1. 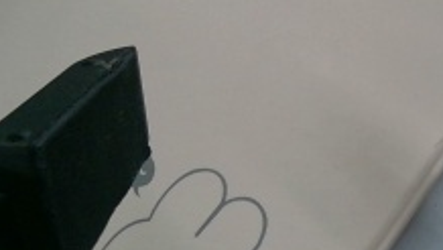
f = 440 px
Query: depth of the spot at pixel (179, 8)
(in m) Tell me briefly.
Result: I'd estimate 0.246 metres.
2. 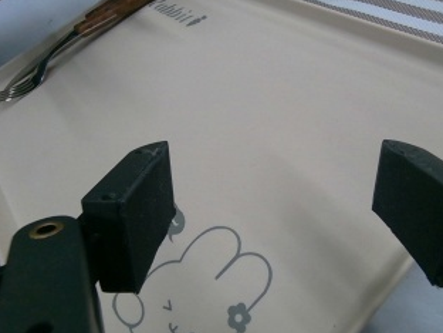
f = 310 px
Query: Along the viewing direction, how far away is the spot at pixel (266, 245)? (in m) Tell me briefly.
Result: Depth: 0.152 metres.
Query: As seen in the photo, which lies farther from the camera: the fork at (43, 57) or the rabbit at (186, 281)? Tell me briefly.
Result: My answer is the fork.
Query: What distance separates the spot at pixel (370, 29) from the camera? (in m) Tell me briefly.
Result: Depth: 0.200 metres.
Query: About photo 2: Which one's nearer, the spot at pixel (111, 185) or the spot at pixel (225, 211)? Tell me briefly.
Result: The spot at pixel (111, 185) is in front.
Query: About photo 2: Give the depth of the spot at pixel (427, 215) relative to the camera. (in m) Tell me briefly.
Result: That's 0.075 metres.
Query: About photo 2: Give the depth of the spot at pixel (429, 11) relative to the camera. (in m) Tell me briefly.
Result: The depth is 0.205 metres.
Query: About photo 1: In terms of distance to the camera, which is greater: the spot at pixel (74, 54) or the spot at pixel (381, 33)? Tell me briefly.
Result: Probably the spot at pixel (74, 54).
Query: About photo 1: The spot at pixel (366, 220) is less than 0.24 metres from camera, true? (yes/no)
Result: yes
